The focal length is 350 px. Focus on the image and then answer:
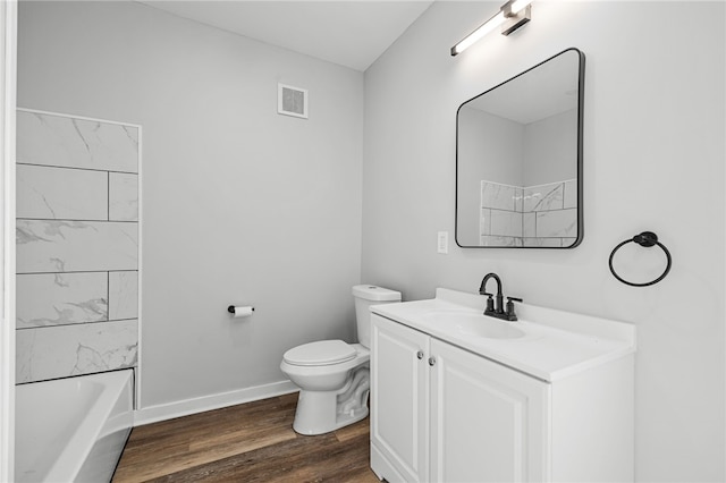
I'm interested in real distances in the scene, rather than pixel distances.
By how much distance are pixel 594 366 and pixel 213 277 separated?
2.15 metres

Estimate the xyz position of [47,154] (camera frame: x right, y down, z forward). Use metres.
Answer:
(-1.74, -0.48, 1.90)

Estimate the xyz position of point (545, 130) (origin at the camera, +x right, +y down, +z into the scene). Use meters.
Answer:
(0.76, -0.46, 1.45)

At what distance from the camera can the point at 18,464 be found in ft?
5.32

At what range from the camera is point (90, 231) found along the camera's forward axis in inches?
78.8

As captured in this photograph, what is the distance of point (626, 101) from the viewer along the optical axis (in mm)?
1184

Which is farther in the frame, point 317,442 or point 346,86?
point 346,86

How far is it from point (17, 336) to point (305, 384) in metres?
1.59

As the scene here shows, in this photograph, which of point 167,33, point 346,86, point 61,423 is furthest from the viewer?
point 346,86

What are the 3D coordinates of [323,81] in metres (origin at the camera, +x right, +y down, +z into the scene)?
(-0.31, -1.25, 2.70)

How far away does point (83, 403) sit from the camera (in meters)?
1.91

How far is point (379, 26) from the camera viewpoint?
2307 millimetres

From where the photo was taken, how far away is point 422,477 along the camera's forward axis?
1384mm

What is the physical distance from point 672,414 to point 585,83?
116 centimetres

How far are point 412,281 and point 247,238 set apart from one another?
119cm

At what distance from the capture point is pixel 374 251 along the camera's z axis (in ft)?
8.80

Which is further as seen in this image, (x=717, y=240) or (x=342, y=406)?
(x=342, y=406)

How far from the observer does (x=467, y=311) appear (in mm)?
1711

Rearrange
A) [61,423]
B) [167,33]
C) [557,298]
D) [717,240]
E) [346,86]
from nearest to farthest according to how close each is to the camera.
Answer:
[717,240] < [557,298] < [61,423] < [167,33] < [346,86]

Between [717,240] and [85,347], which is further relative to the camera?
[85,347]

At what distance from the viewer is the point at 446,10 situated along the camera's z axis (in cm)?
198

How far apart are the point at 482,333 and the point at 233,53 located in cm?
239

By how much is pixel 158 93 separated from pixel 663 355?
2.80 m
